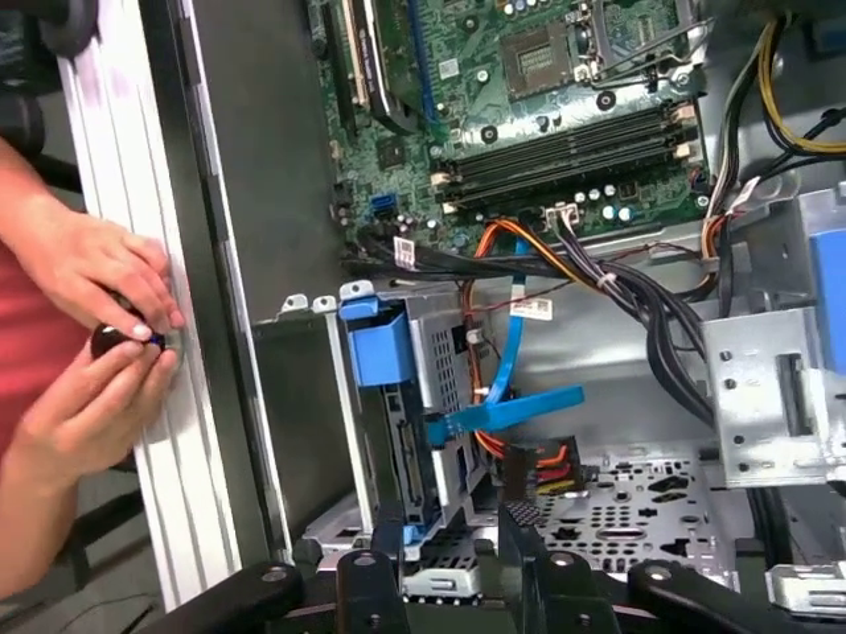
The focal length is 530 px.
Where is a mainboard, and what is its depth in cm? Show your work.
Location: (477, 111)
Edges: (328, 126), (698, 126)
Apparent size = 698 - 328 = 370 px
Physical size ≈ 25.1 cm
Distance from the camera = focal length · physical size / apparent size = 530 · 25.1 / 370 = 36.0 cm
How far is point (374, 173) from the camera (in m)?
0.385
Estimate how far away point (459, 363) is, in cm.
29.5
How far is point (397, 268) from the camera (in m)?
0.319
